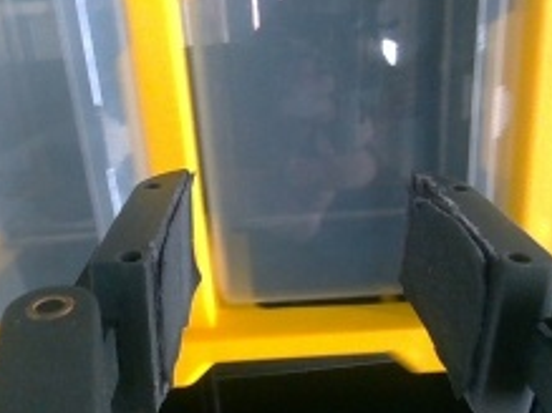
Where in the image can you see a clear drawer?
[328, 89]

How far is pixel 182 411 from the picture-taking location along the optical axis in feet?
4.18

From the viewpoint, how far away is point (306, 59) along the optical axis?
140mm

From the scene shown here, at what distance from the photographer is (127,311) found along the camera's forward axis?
77mm

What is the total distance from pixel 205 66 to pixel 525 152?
0.273 ft

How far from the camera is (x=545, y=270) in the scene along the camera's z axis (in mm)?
76

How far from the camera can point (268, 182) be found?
0.15 m

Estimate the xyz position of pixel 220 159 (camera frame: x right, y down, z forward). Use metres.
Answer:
(-0.015, -0.013, 0.148)

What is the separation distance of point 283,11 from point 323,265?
0.07 meters

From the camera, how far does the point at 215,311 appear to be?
0.528 ft

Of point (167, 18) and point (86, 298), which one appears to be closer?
point (86, 298)

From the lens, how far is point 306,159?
149 mm

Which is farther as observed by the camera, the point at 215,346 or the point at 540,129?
the point at 215,346

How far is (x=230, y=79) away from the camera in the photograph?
0.462 ft

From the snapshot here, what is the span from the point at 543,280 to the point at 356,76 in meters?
0.08

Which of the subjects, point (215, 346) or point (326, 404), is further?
point (326, 404)

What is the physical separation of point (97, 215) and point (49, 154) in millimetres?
21

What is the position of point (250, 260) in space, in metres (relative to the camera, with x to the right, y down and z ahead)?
(-0.007, 0.016, 0.159)
